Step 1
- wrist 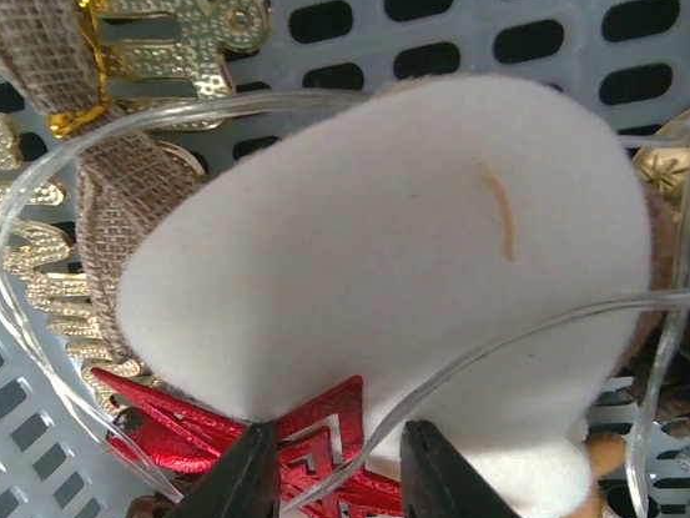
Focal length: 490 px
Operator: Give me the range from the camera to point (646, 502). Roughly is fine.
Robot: It's about 118 mm away.
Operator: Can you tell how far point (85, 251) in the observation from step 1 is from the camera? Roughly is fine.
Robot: I'd say 86 mm.
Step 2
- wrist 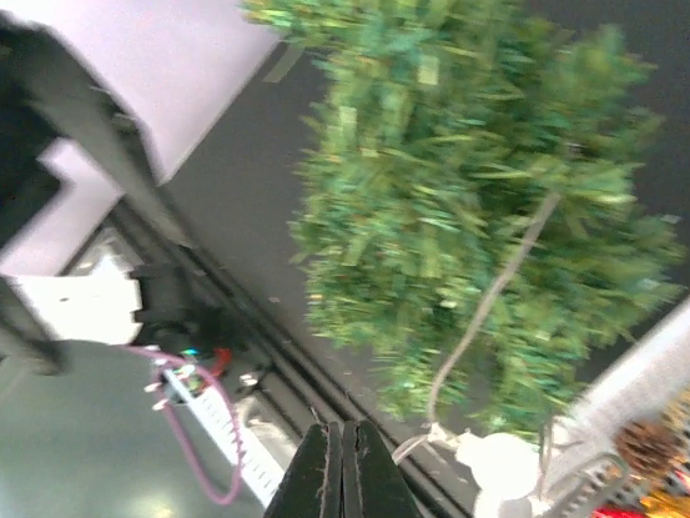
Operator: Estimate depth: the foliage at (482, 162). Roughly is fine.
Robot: Looks like 187 mm.
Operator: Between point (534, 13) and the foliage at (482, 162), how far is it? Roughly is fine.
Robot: That's roughly 516 mm.
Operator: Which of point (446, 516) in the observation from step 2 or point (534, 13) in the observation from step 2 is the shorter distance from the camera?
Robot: Point (446, 516) in the observation from step 2 is the nearer one.
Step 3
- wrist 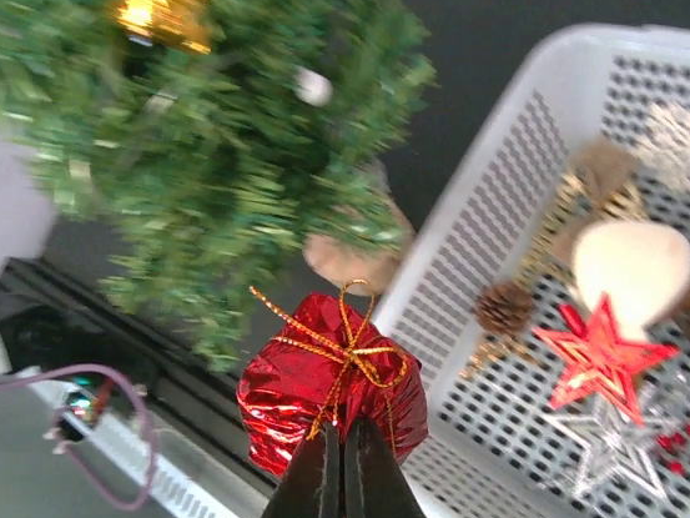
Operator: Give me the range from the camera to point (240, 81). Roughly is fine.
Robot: Looks like 221 mm.
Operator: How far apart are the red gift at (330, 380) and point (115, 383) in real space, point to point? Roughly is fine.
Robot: About 554 mm, straight-line.
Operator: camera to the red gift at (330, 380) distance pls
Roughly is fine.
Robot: About 96 mm.
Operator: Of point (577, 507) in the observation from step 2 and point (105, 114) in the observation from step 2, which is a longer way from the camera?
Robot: I'd go with point (577, 507) in the observation from step 2.
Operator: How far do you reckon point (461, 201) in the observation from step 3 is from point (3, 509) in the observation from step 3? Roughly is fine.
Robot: Straight line: 671 mm.
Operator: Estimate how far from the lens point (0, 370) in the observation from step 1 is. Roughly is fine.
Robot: 104 mm.
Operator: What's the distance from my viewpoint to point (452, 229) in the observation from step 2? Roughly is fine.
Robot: The depth is 188 mm.
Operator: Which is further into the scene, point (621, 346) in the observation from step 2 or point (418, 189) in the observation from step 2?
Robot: Point (621, 346) in the observation from step 2 lies farther out.
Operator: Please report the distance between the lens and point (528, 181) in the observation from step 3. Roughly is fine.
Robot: 398 mm from the camera.
